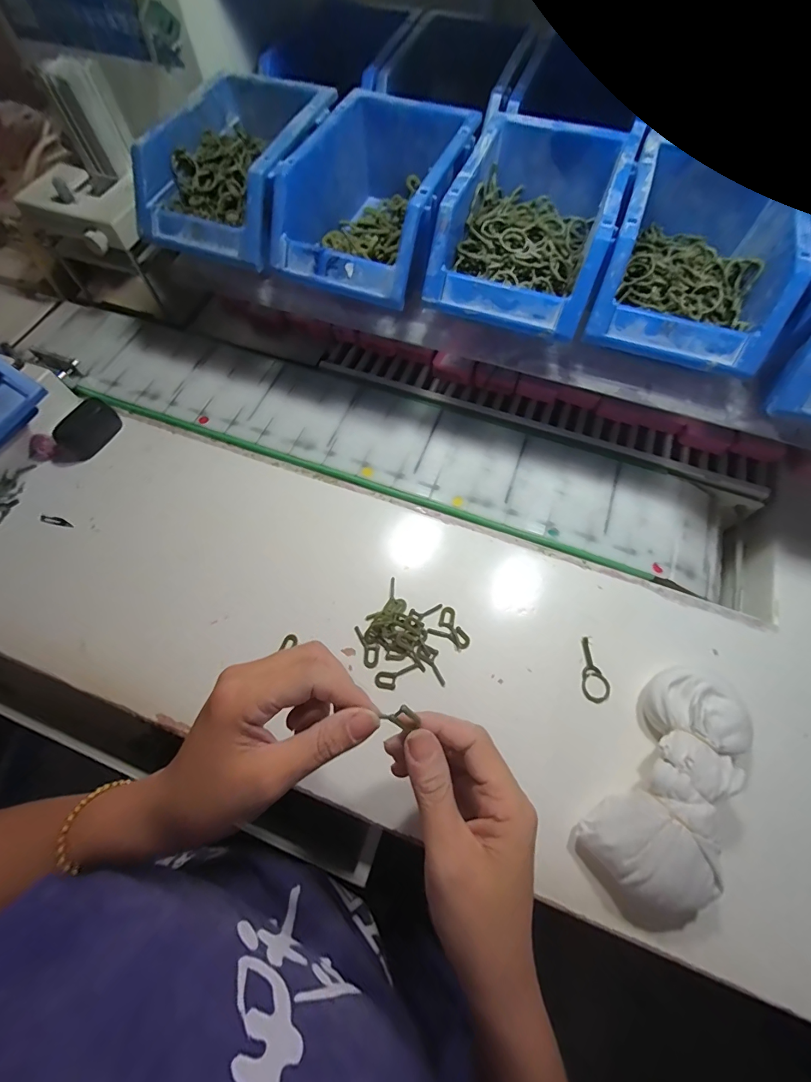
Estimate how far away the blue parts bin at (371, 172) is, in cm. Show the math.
Edges: (398, 97), (319, 290)
Physical span ~ 18.2 cm
Span in the image = sqrt((398 - 319)**2 + (290 - 97)**2) = 209 px
Focal length ~ 410 px
Distance = focal length * physical span / span in the image = 410 * 18.2 / 209 = 35.7 cm
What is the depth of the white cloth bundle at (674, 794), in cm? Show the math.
Edges: (732, 690), (622, 913)
Physical span ~ 17.6 cm
Span in the image = sqrt((732 - 622)**2 + (913 - 690)**2) = 249 px
Distance = focal length * physical span / span in the image = 410 * 17.6 / 249 = 29.0 cm
